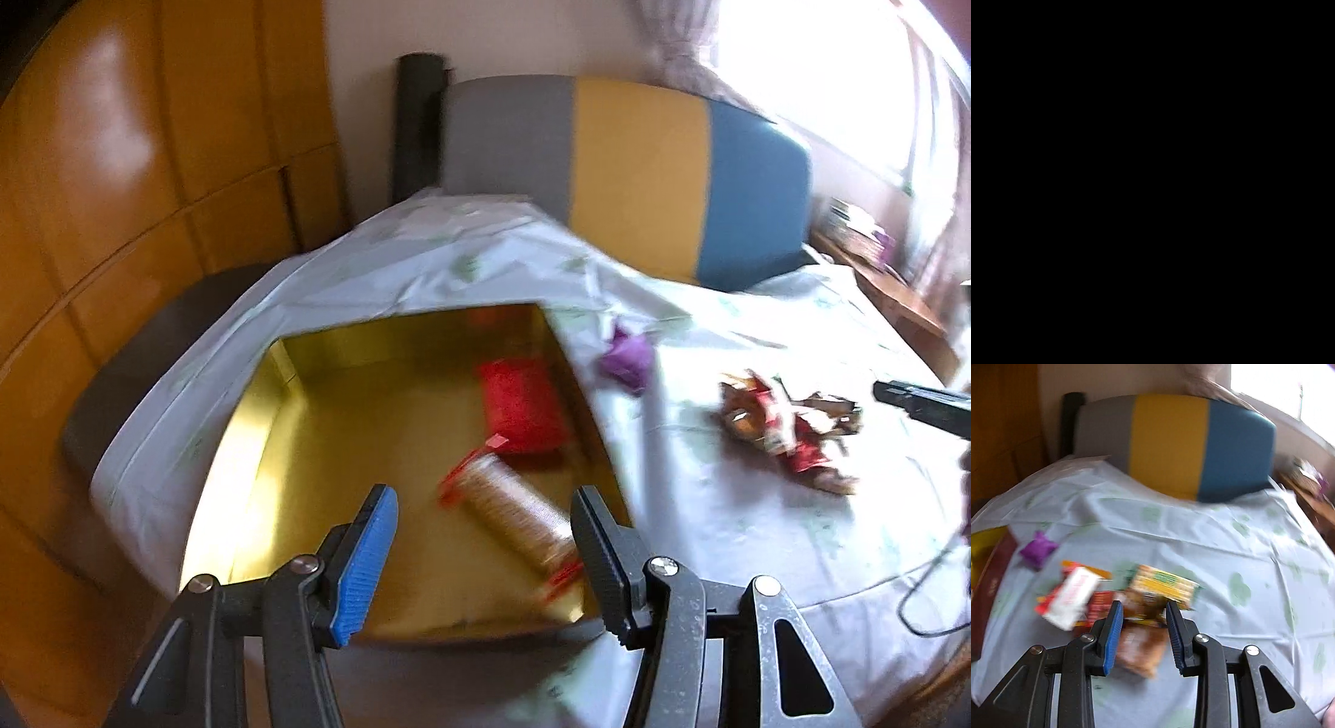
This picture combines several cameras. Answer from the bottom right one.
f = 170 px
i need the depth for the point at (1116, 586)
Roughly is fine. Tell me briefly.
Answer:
Maybe 25 centimetres.
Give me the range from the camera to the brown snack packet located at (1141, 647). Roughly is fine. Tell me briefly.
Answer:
Estimated at 17 centimetres.
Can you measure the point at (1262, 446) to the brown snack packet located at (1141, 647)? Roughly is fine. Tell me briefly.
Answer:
About 96 centimetres apart.
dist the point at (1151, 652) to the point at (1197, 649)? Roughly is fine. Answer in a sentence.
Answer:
It's about 12 centimetres.
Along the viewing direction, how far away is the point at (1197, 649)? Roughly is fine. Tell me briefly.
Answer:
Around 7 centimetres.
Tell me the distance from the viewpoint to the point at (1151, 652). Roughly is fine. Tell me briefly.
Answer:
17 centimetres, roughly.
